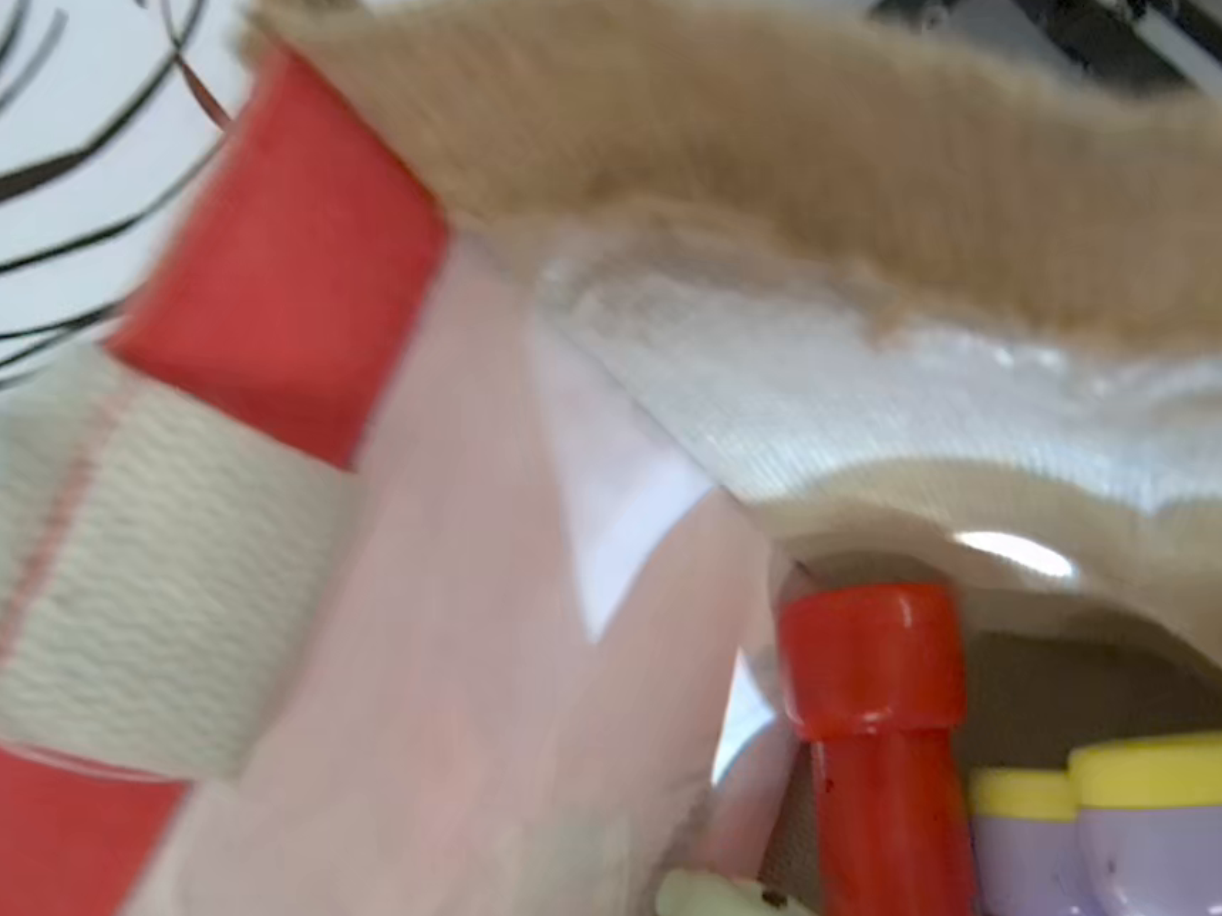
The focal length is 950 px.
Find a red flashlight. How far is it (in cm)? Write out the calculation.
Pixel: (871, 645)
Opposite edges: (821, 872), (971, 856)
Size in pixels = √((971 - 821)² + (872 - 856)²) = 151 px
Physical size ≈ 3.5 cm
Distance from the camera = focal length · physical size / size in pixels = 950 · 3.5 / 151 = 22.0 cm
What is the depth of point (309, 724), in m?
0.134
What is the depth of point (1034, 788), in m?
0.222
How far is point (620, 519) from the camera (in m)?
0.175
